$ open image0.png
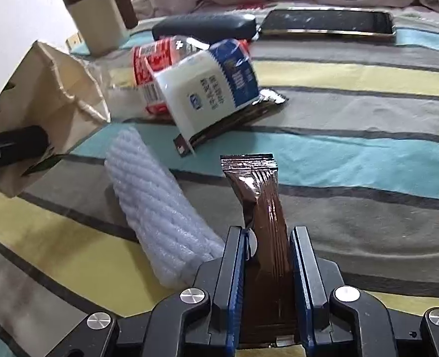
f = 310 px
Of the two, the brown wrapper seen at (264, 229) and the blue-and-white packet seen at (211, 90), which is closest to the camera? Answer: the brown wrapper
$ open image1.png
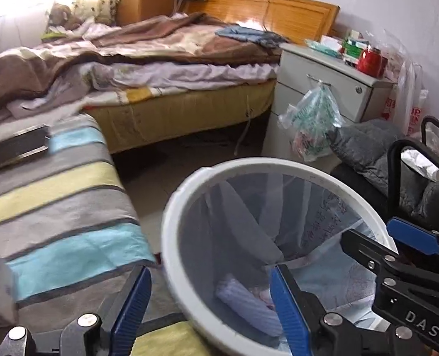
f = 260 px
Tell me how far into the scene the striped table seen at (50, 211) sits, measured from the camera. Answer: 21.0 cm
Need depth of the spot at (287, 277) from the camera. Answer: 9.9 cm
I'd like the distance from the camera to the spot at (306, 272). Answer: 33.6 cm
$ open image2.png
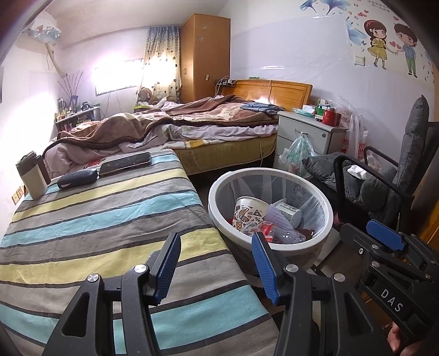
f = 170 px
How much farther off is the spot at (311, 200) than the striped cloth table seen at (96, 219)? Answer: 8.6 cm
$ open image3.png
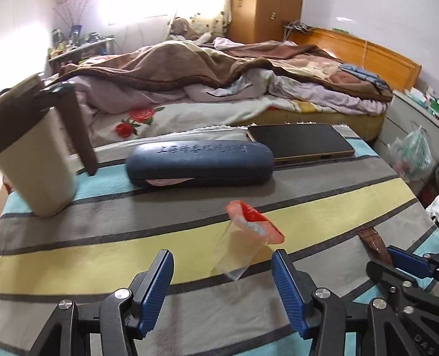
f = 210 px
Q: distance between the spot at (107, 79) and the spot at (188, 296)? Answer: 60.3 cm
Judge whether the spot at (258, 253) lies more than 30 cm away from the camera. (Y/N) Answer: N
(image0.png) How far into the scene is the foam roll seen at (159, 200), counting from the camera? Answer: 15.1 cm
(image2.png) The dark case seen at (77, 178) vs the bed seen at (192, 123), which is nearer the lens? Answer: the dark case
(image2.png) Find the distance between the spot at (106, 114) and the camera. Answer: 213.6 cm
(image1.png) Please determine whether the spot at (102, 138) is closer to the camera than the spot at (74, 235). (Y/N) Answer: N
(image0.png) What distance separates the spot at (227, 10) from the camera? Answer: 74.1 cm
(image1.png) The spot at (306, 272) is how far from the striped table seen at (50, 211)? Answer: 33.6 cm
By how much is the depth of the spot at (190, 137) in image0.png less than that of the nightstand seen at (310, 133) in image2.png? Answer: 60.0 cm
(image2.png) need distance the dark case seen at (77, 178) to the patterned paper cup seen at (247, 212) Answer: 43.1 cm
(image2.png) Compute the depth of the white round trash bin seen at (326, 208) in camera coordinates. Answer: 27.4 cm
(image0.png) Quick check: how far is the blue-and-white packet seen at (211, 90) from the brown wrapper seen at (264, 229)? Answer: 10.3 cm
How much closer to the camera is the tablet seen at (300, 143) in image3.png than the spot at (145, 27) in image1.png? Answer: 118.3 cm
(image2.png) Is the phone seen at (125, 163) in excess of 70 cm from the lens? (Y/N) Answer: N
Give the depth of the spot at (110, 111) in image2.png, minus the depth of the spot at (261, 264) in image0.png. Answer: 203.5 cm
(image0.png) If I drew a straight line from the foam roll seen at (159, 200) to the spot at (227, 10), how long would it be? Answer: 74.9 cm
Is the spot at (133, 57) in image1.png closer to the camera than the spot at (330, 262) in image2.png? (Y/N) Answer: N
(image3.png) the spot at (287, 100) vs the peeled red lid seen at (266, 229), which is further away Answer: the spot at (287, 100)
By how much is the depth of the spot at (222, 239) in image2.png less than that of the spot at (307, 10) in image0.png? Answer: 10.2 cm
